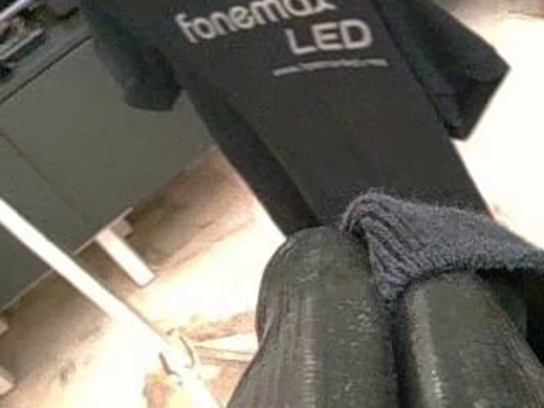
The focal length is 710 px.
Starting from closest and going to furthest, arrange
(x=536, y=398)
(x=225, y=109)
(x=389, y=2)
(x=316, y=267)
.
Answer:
1. (x=536, y=398)
2. (x=316, y=267)
3. (x=389, y=2)
4. (x=225, y=109)

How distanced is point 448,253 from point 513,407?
23 millimetres

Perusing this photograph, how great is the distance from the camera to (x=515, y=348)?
64 millimetres

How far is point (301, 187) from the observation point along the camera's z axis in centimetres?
84.4

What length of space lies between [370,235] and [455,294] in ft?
0.053

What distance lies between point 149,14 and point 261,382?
741mm

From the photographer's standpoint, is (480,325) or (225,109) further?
(225,109)

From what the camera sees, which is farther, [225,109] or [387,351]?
[225,109]

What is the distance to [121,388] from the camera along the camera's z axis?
1384 millimetres

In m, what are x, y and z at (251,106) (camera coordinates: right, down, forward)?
(-0.022, -0.110, 0.791)

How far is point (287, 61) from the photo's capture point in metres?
0.704

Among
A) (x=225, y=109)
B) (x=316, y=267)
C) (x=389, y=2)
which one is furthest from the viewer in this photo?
(x=225, y=109)

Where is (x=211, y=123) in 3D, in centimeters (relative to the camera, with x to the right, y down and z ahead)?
(-7.2, -9.8, 86.6)

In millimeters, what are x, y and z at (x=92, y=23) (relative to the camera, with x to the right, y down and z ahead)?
(-202, -205, 813)

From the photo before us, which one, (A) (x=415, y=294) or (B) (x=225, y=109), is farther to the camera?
(B) (x=225, y=109)

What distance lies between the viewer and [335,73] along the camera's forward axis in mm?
681

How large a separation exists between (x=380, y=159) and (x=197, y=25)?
23.6 centimetres

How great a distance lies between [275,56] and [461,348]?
0.666 m

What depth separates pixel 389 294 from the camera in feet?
0.239

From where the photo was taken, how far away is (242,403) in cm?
6.6

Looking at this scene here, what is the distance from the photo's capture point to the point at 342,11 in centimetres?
62.5

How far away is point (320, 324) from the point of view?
0.067 meters
